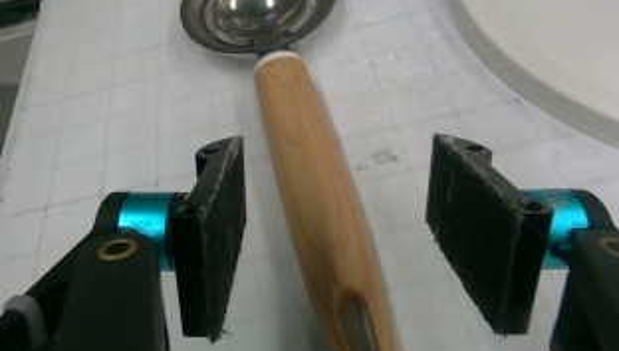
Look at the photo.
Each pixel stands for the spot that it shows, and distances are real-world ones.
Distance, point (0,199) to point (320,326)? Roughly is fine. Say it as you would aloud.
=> six inches
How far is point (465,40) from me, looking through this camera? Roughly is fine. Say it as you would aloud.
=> seven inches
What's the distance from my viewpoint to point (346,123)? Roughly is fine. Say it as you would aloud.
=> seven inches
